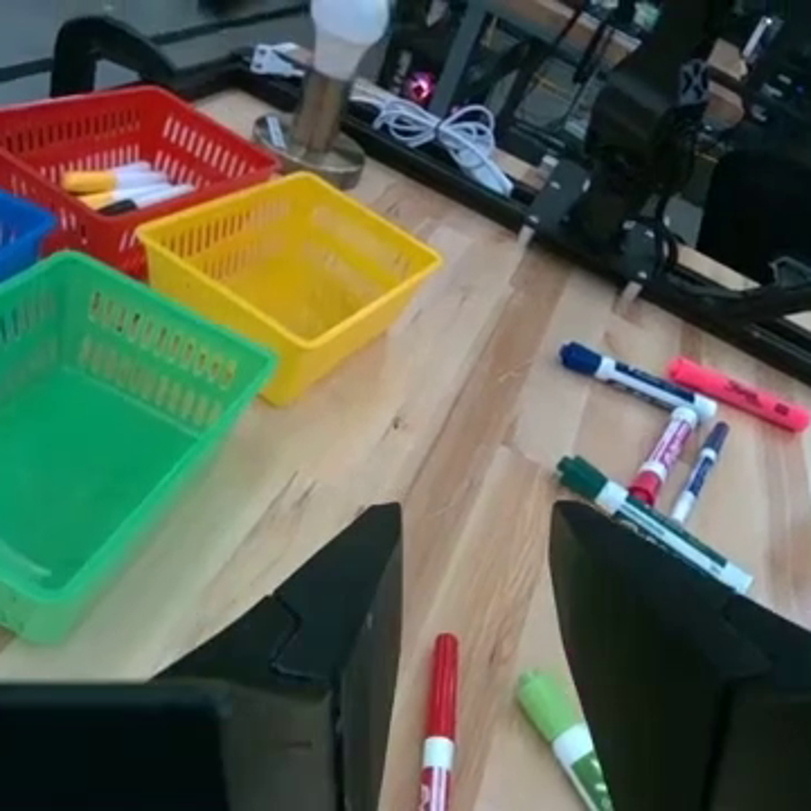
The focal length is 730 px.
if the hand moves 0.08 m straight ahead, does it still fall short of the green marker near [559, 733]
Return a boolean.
True

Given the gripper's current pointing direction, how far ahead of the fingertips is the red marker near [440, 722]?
The red marker near [440, 722] is 0.128 m ahead.

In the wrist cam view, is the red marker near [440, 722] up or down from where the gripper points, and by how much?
0.153 m down.

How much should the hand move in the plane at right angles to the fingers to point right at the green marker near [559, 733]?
Approximately 0.047 m right and 0.168 m down.

